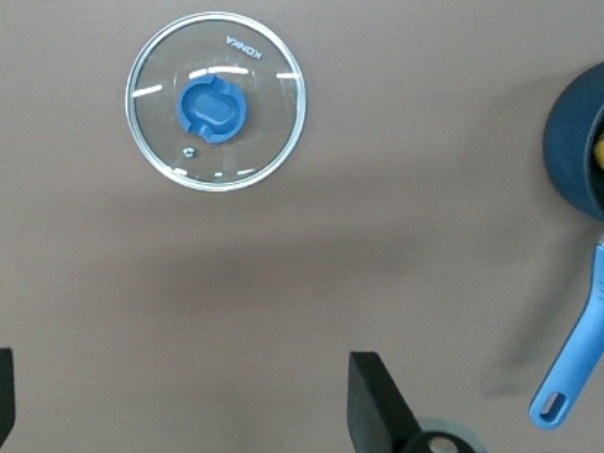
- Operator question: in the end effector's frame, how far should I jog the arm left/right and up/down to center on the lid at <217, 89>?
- 7 millimeters to the right / 84 millimeters up.
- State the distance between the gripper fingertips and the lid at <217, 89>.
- ~377 millimeters.
